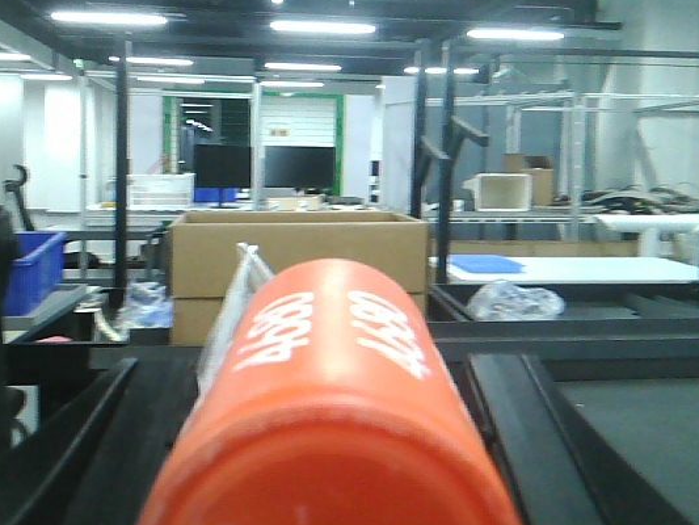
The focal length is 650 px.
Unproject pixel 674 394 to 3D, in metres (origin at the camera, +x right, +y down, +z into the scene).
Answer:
(0.576, 0.232, 1.209)

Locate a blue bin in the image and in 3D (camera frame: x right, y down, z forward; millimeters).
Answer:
(34, 271), at (-797, 22, 1618)

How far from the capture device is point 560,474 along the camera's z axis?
0.274 ft

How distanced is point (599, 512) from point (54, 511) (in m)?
0.063

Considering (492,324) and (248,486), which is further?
(492,324)

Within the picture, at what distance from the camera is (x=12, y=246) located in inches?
45.49

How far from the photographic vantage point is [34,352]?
4.313ft

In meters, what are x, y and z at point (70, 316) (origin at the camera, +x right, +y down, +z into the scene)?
(-0.703, 0.137, 1.618)

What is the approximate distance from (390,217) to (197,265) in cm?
40.3

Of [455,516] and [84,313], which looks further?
[84,313]

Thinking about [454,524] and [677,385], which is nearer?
[454,524]

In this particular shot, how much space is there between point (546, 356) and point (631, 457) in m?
0.271

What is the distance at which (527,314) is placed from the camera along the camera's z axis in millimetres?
1862

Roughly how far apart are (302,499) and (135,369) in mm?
43

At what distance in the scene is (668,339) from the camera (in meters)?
1.284

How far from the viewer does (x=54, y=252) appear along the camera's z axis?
1867 mm

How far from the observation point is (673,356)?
4.095 feet

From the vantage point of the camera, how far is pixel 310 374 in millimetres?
87

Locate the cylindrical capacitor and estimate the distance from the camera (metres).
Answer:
(329, 427), 0.077 metres
